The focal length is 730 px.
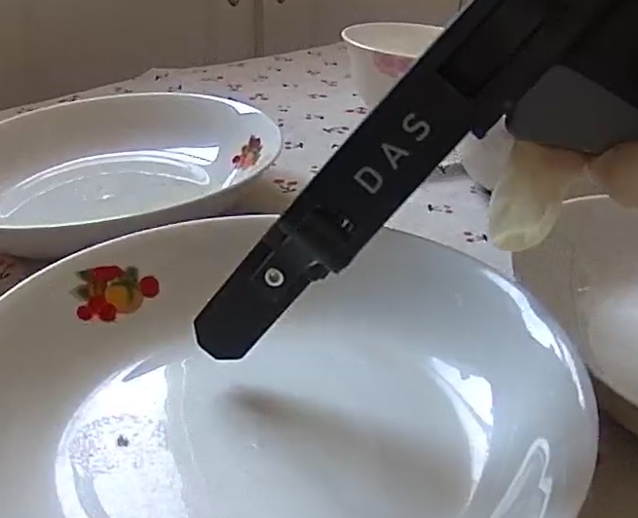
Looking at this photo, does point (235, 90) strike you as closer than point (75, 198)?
No

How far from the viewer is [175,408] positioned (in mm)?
190

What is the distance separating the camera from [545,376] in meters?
0.18

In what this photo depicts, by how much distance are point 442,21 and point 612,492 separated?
3.284ft

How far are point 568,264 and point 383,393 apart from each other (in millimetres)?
116

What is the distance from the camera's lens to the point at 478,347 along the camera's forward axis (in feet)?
0.63

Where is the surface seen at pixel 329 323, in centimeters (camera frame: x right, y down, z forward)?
(0.3, 1.9, 21.6)

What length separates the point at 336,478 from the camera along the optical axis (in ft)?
0.56

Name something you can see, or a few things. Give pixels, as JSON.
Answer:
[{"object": "small cup", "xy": [388, 51]}]

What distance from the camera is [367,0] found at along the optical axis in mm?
985

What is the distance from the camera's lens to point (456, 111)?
143mm

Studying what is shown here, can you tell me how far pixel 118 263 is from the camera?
0.22m

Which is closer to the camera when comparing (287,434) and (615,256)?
(287,434)

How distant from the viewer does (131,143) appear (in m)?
0.41

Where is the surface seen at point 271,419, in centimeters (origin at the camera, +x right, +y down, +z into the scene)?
(-1.2, 4.2, 18.8)

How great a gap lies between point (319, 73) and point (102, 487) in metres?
0.48

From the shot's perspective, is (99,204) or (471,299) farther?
(99,204)

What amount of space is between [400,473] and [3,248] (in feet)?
0.66
